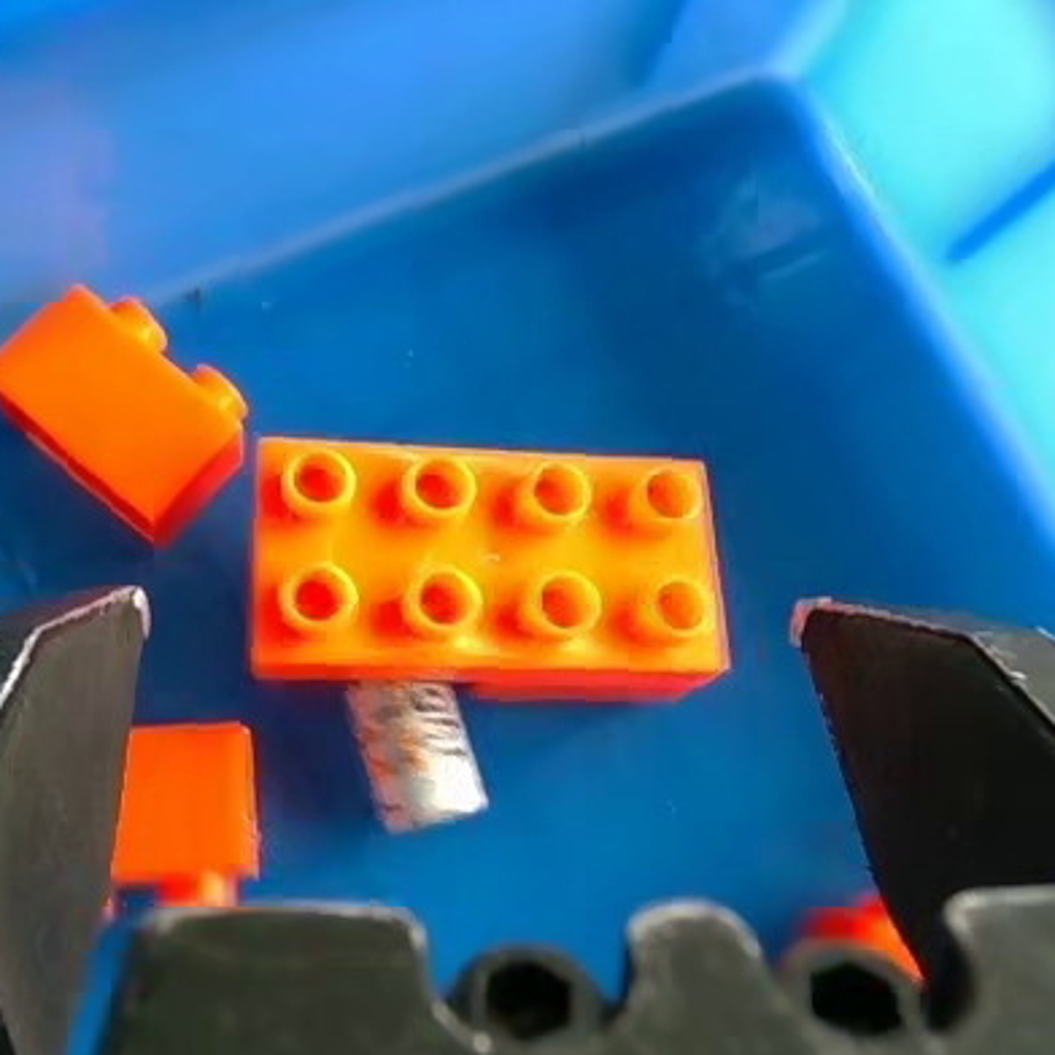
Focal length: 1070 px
Ignore everything else; how wide is the white battery near x=408, y=727 in millimeters?
-> 13 millimeters
